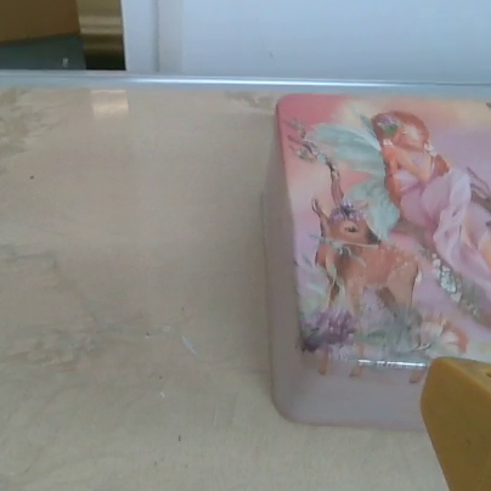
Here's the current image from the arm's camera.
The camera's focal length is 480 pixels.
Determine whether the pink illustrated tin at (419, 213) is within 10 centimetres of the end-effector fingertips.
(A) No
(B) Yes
(A)
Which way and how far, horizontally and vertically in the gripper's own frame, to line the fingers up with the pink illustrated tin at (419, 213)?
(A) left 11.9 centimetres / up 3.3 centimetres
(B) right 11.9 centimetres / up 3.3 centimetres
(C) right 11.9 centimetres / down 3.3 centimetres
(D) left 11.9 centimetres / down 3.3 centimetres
(C)
